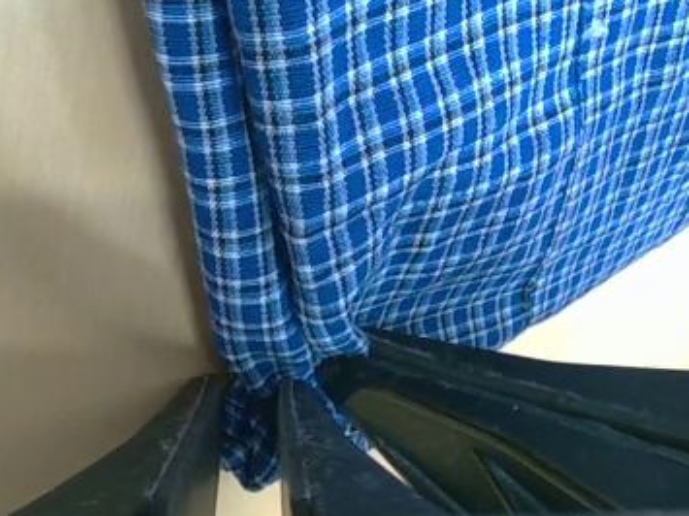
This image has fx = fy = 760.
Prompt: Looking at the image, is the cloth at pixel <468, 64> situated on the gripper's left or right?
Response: Right

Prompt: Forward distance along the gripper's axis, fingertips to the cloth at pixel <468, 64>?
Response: 2.8 centimeters

